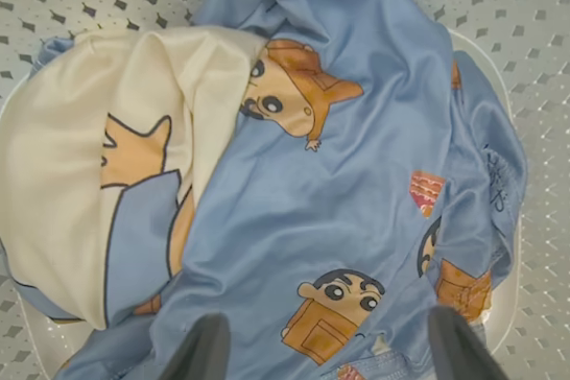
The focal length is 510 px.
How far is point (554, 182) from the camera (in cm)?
24.4
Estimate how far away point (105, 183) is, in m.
0.192
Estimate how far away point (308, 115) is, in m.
0.203
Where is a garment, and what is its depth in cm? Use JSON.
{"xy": [117, 121], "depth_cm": 18.8}
